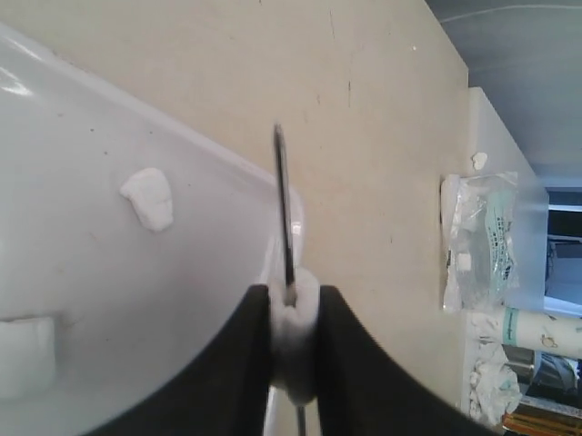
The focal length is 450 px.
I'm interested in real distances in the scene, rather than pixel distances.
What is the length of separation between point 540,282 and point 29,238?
2053 mm

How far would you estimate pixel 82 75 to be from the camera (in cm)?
18.4

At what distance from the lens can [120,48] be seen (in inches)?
8.28

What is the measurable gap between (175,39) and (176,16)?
0.48 inches

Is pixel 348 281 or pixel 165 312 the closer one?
pixel 165 312

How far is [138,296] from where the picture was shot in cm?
21.6

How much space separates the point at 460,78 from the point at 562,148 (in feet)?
2.576

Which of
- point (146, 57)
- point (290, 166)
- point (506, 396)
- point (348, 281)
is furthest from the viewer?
point (506, 396)

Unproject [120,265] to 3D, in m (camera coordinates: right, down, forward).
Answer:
(-0.078, 0.031, 0.207)

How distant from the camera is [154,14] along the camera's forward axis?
226 millimetres

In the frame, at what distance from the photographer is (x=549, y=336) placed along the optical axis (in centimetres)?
75.5

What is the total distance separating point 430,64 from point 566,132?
804 millimetres

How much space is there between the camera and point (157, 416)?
62 mm

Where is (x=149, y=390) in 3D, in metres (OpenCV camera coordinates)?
(-0.069, 0.095, 0.222)

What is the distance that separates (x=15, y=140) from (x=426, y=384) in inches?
23.27

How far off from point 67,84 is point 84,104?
11mm

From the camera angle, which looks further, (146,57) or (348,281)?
(348,281)

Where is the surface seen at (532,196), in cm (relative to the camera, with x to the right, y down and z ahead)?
(82.9, -0.3, 154.3)

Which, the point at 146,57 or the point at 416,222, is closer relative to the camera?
the point at 146,57

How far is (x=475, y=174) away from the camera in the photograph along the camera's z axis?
79.8 cm

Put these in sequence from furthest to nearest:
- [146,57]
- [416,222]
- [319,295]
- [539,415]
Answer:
[539,415] → [416,222] → [146,57] → [319,295]

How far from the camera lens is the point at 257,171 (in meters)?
0.283

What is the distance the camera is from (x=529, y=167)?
4.833 ft
